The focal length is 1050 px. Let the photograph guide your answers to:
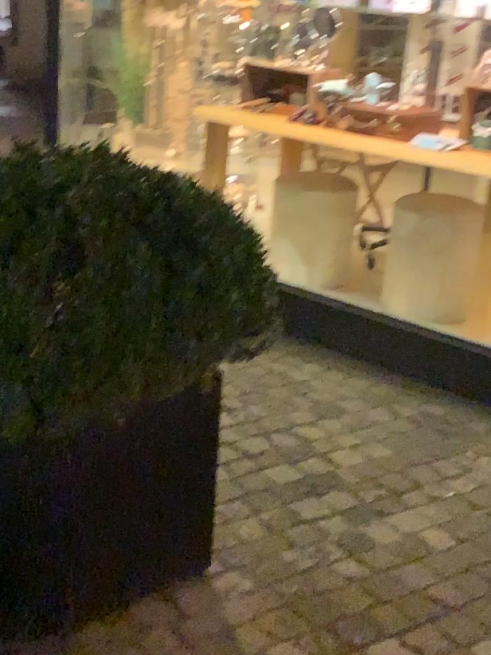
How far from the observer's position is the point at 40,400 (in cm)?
197

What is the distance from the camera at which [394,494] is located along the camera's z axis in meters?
2.90

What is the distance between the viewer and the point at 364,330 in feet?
12.9

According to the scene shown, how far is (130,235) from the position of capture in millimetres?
1993

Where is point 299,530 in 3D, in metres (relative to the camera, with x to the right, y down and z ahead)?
(0.14, 0.51, 2.69)

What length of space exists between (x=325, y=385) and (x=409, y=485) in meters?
0.72

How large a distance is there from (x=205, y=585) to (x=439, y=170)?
2.45 meters

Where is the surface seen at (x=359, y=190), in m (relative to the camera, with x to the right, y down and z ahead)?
(0.51, -0.62, 4.73)

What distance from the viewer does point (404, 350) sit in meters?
3.80

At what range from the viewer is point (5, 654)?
2.15 meters

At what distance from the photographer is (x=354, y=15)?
4834 mm

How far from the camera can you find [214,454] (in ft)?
9.97

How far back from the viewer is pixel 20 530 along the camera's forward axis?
7.28 feet

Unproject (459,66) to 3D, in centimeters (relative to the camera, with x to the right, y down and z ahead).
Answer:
(92, -113, 451)

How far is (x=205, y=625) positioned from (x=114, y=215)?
911mm
